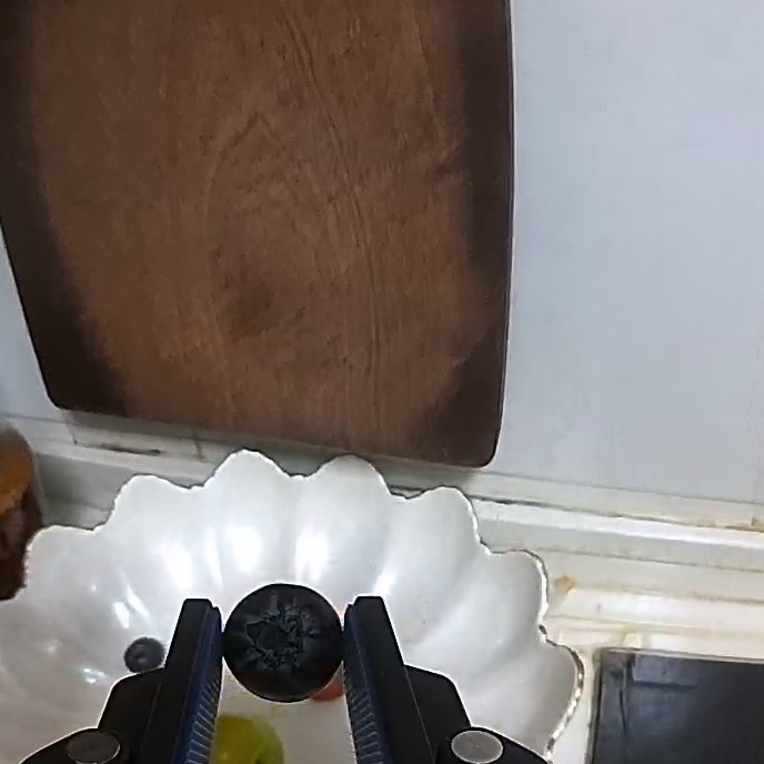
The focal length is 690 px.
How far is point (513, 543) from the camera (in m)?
0.37
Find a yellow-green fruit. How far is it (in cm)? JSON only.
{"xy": [249, 754], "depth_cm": 26.2}
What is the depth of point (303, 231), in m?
0.29
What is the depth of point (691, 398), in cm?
29.3
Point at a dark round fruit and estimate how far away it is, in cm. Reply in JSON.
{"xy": [280, 639], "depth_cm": 11.9}
